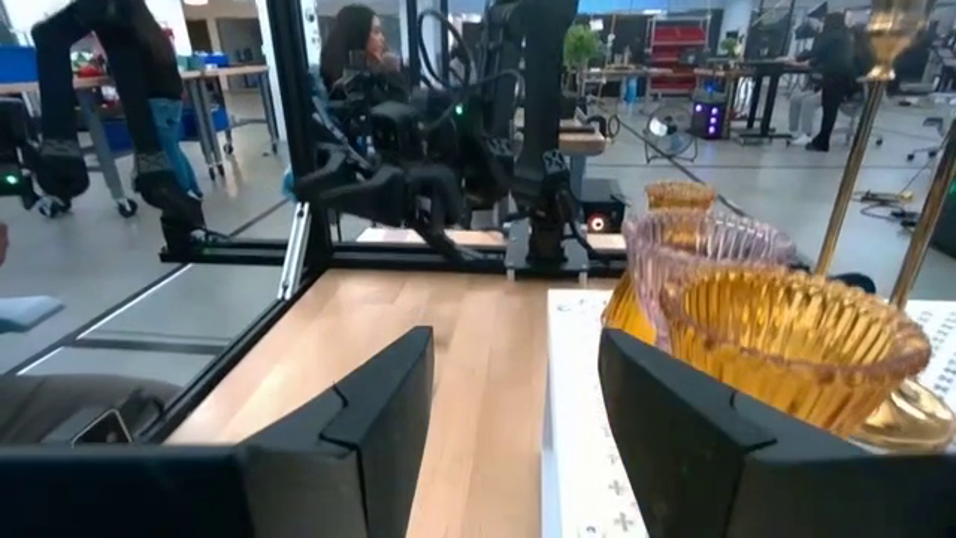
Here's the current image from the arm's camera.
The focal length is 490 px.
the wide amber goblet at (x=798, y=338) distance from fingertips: 0.113 m
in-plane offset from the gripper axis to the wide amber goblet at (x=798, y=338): right by 0.099 m / down by 0.025 m
